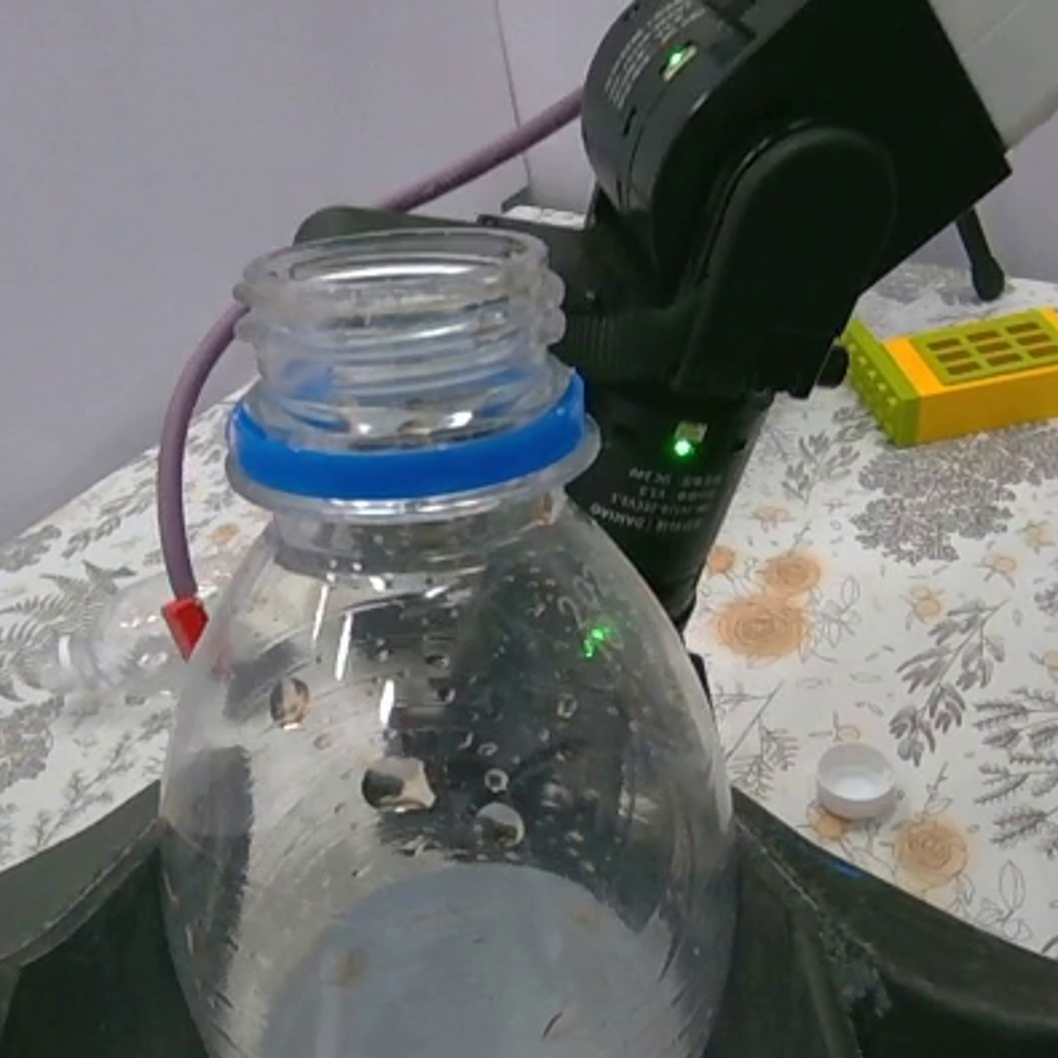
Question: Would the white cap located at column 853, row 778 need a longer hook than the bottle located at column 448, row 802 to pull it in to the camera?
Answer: yes

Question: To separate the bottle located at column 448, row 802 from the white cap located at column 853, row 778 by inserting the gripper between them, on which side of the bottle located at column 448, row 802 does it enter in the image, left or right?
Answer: right

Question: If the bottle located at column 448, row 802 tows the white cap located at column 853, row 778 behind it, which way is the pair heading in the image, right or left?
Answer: left

